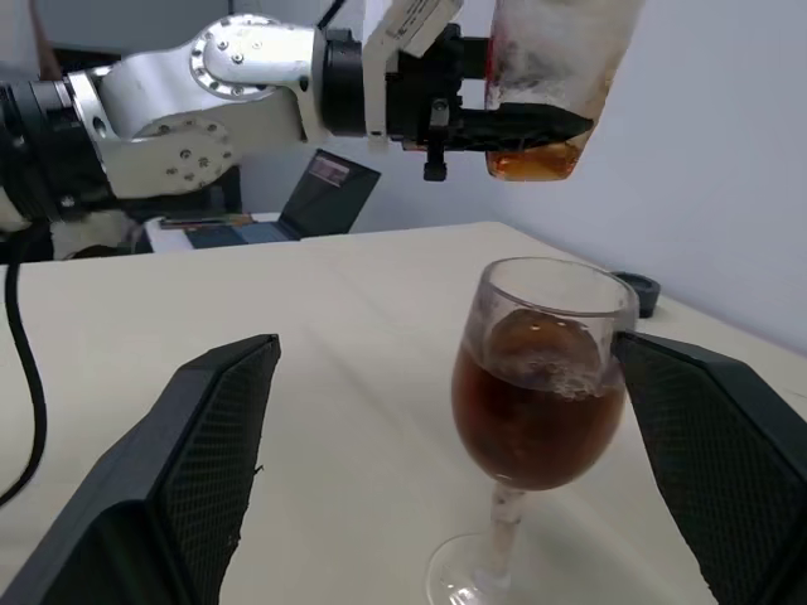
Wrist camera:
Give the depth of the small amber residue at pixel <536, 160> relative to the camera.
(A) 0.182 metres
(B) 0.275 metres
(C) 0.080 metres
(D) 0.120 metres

B

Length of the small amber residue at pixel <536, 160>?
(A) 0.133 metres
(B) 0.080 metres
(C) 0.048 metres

C

